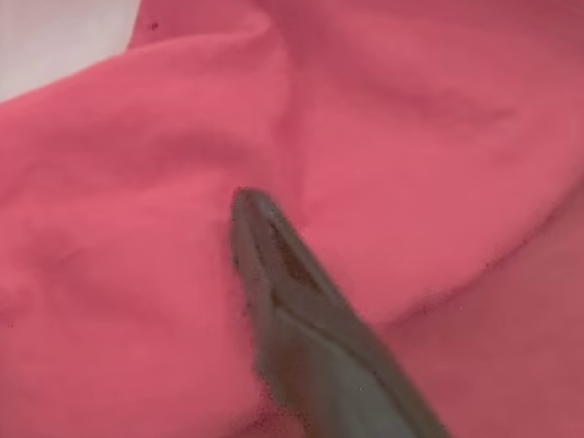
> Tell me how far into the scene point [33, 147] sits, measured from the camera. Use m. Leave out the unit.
0.112
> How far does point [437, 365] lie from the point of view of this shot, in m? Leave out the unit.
0.130
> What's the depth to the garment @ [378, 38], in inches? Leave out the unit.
4.9
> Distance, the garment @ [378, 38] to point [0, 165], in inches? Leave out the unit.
2.9
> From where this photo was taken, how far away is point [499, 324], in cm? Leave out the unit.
13.5
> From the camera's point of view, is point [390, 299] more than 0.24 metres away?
No
